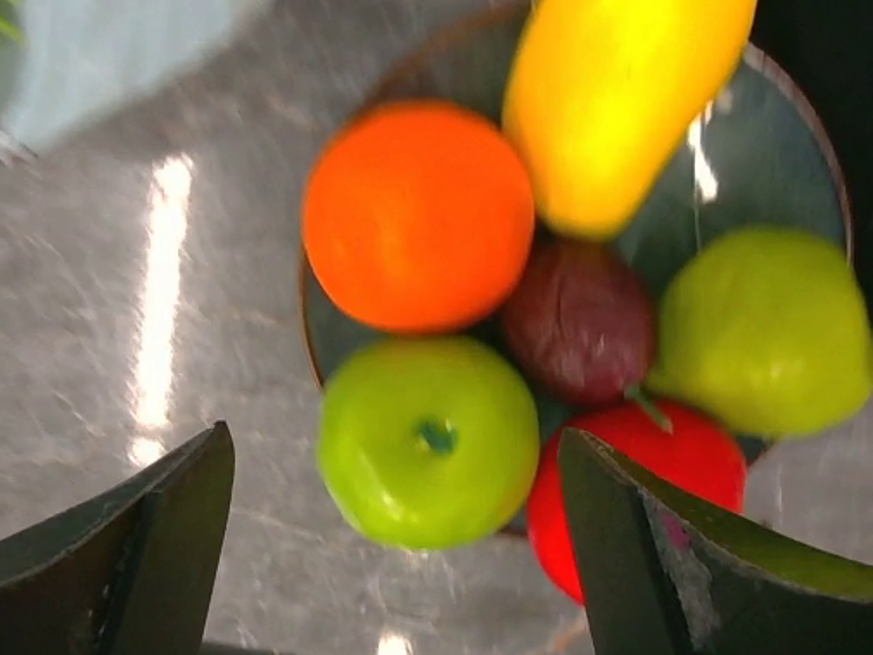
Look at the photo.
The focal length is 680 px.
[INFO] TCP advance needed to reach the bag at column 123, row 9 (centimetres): 11.9
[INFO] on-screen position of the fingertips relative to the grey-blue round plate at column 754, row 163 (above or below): below
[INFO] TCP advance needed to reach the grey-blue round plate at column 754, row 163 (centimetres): 13.6
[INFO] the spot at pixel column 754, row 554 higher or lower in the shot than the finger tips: lower
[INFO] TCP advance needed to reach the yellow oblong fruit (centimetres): 10.9
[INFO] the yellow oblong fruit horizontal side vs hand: right
